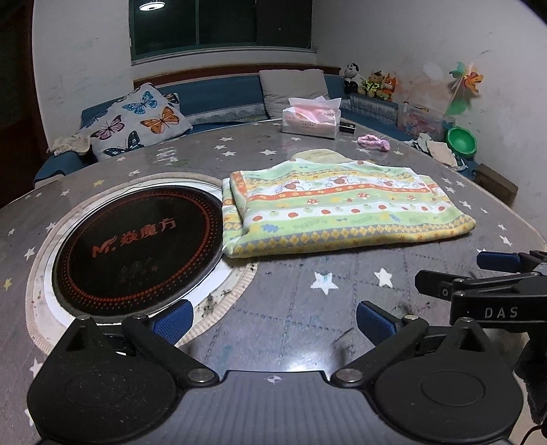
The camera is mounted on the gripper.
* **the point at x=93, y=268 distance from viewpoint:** 23 cm
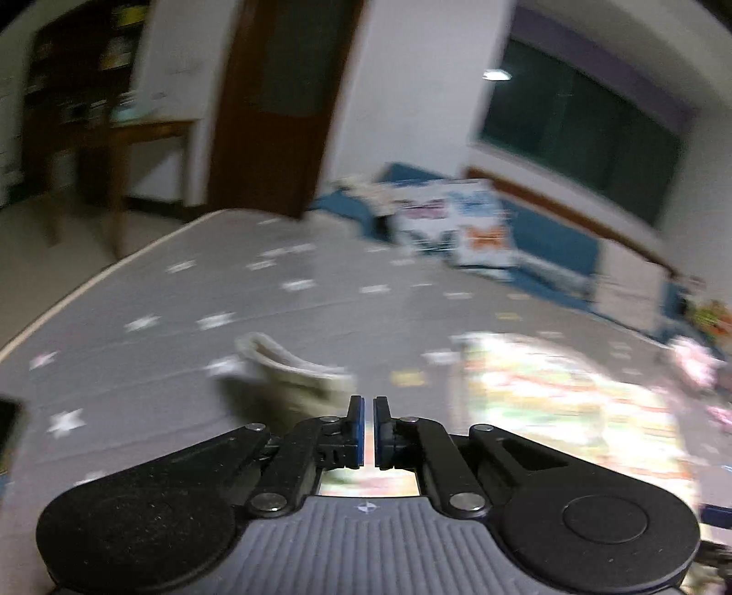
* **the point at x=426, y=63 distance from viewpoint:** 151 cm
